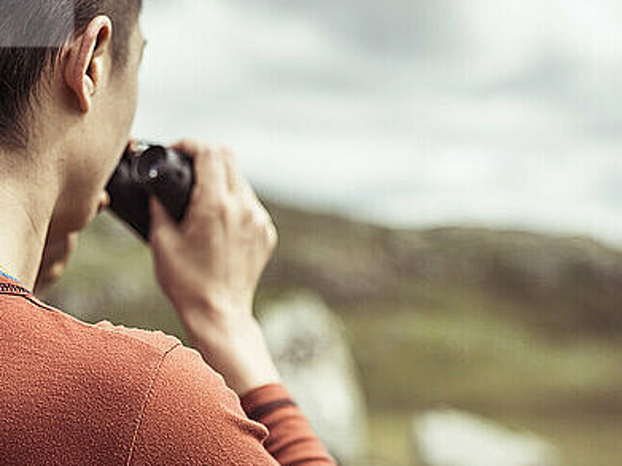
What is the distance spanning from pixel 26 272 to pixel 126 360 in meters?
0.26

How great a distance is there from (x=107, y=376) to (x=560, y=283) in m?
27.7

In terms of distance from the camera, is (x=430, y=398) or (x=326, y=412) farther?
(x=430, y=398)

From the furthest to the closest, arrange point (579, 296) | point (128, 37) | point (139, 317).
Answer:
point (579, 296) > point (139, 317) > point (128, 37)

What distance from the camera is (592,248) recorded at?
29.1 meters

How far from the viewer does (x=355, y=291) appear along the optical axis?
2704 centimetres

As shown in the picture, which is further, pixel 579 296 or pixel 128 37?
pixel 579 296

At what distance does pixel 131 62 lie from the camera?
3.72 feet

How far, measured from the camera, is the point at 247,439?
2.96 feet

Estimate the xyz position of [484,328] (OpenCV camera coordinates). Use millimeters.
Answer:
(4618, 2543, 24285)

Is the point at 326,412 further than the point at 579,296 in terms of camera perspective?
No

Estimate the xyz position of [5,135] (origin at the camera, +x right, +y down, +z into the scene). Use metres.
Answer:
(-0.33, -0.11, 1.00)

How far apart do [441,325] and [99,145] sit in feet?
77.5

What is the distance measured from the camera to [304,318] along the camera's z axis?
1025 centimetres

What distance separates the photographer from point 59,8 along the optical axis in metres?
0.98

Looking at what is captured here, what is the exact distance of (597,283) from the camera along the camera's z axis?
2767cm

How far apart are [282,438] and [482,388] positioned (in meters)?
19.7

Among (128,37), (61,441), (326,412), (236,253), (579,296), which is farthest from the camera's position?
(579,296)

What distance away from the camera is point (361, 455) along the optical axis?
10.3 meters

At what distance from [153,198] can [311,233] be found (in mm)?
30604

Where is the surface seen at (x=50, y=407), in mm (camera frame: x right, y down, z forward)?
(-241, 162, 842)

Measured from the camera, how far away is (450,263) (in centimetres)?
2934

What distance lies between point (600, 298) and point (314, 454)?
27312mm
